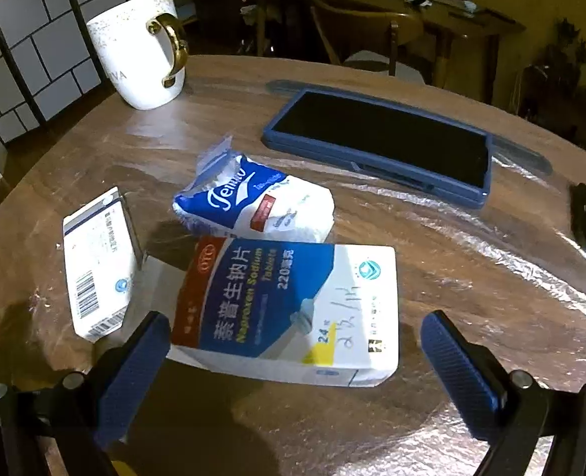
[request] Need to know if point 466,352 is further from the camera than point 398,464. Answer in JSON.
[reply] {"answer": false}
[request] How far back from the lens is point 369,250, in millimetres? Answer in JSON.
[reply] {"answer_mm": 115}
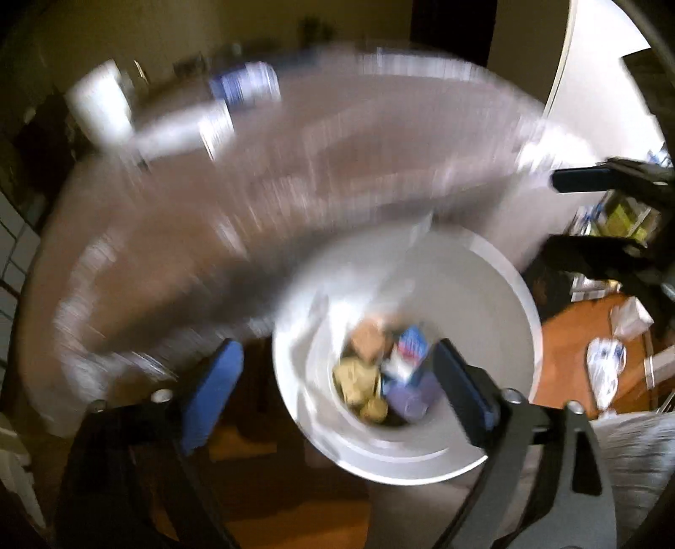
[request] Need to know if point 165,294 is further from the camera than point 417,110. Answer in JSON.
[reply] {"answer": false}
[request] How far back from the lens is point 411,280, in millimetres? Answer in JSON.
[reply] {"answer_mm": 353}
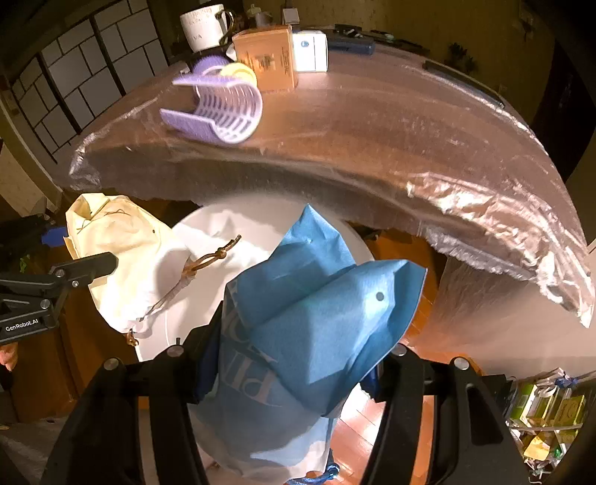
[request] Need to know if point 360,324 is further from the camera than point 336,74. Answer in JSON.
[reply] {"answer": false}
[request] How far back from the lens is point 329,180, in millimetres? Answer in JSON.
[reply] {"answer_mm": 124}
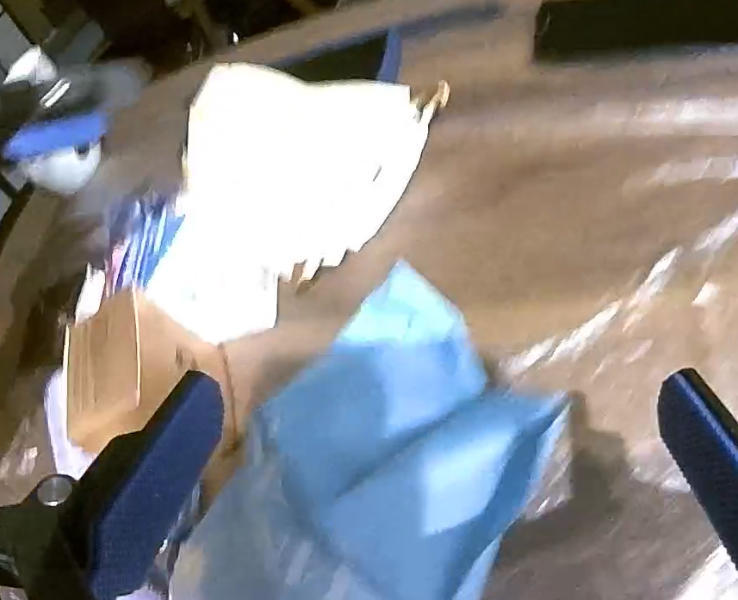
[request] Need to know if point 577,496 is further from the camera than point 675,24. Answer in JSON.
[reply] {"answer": false}
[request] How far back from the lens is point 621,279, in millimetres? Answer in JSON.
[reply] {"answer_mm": 182}
